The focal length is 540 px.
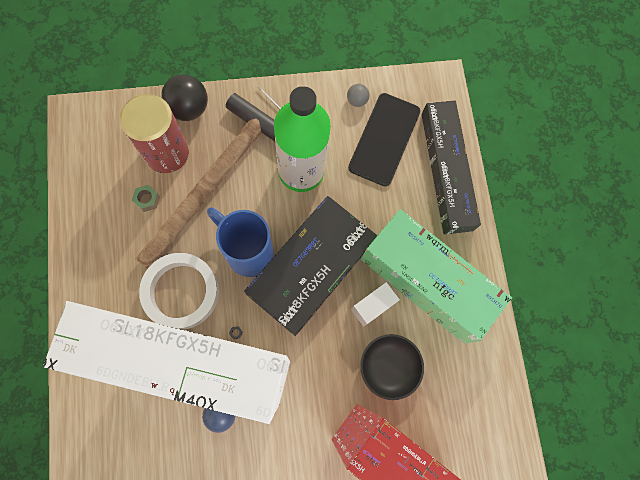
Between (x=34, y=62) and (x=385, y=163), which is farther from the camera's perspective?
(x=34, y=62)

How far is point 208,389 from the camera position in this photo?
454mm

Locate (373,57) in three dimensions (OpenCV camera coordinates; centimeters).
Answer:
(15.6, -53.1, 156.2)

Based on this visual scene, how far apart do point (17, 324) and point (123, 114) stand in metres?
0.907

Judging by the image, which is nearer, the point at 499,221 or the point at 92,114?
the point at 92,114

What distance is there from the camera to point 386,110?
32.55 inches

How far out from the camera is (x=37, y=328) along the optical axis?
52.77 inches

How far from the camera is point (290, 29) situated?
1.573 meters

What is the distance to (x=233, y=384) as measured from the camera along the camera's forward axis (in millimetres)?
456

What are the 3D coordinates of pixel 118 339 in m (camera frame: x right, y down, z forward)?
(-0.173, 0.085, 0.461)

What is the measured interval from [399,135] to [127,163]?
41.0cm

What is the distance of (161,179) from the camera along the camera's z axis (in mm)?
793

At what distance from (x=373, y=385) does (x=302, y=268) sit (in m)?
0.185

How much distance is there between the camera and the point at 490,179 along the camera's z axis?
1487 mm

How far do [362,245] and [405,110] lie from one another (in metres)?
0.236

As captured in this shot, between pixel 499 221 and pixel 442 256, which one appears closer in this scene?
pixel 442 256

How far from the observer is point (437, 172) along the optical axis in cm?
78.7
